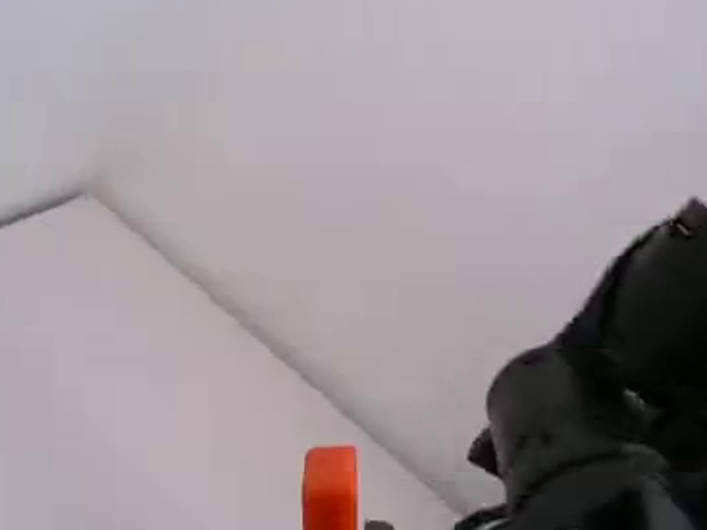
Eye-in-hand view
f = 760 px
**Question:** Depth to pixel <405, 47>, please.
**Answer:** 0.885 m.

**Question:** Depth to pixel <399, 166>, please.
**Answer:** 0.925 m.

**Question:** Depth to pixel <220, 349>, please.
**Answer:** 0.938 m.

